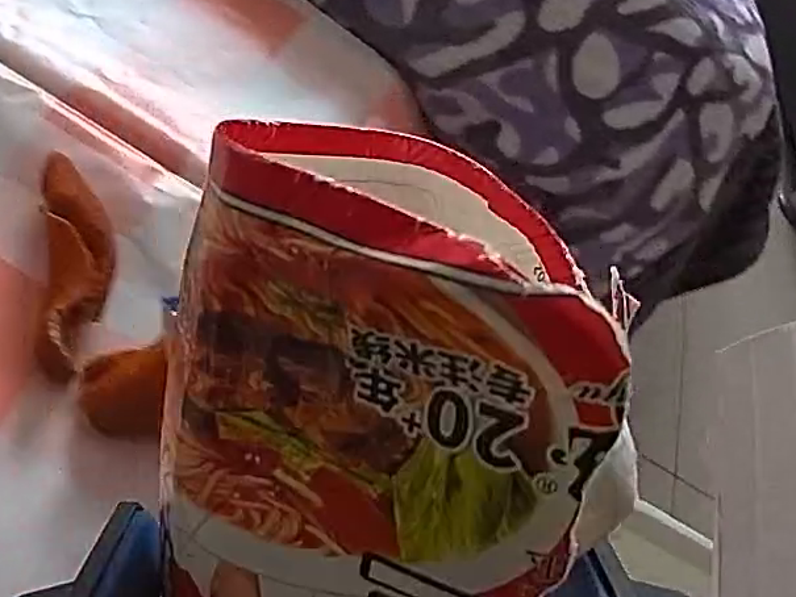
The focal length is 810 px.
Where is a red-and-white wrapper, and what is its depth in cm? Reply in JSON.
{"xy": [394, 413], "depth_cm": 8.5}
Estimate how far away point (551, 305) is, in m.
0.081
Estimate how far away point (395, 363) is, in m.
0.084
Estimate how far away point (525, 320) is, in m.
0.082
